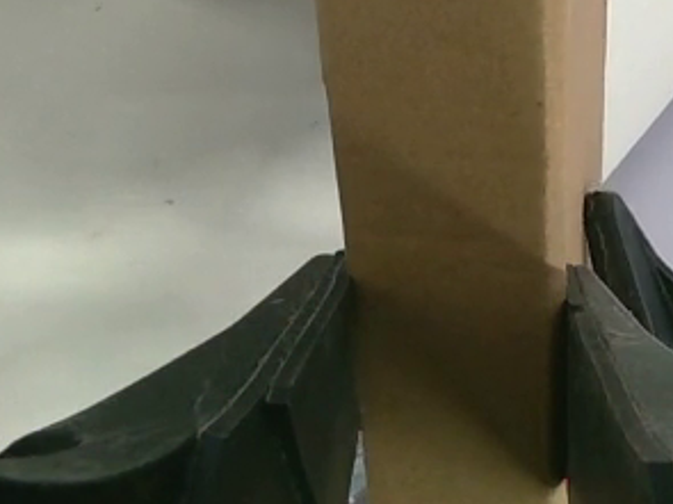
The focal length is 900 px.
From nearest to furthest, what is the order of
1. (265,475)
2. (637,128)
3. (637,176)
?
(265,475), (637,128), (637,176)

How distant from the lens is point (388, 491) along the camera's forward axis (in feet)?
0.485

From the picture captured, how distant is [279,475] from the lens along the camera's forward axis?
95mm

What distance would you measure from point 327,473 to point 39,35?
0.465ft

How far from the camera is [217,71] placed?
27.4cm

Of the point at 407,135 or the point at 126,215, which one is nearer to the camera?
the point at 407,135

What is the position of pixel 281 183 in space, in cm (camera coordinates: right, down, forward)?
(-2.0, -2.7, 35.0)

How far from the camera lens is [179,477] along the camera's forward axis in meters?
0.069

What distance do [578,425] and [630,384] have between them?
0.074 ft

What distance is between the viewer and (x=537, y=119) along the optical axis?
0.365 feet

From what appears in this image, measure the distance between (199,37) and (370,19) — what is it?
0.153 meters

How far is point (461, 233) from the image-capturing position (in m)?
0.122

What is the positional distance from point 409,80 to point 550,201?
0.025 metres

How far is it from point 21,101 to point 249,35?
7.1 cm

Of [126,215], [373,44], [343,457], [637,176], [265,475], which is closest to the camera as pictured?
[265,475]

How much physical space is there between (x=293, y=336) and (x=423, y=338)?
29 millimetres

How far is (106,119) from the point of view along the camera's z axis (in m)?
0.256

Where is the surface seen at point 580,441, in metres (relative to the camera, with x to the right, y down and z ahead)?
(0.030, 0.023, 0.108)

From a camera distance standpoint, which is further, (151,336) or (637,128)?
(637,128)

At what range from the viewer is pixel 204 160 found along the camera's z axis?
30.3 cm

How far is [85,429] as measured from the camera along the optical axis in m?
0.085

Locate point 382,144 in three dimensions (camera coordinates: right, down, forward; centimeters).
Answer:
(0.6, -1.4, 12.0)

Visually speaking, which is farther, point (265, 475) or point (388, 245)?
point (388, 245)
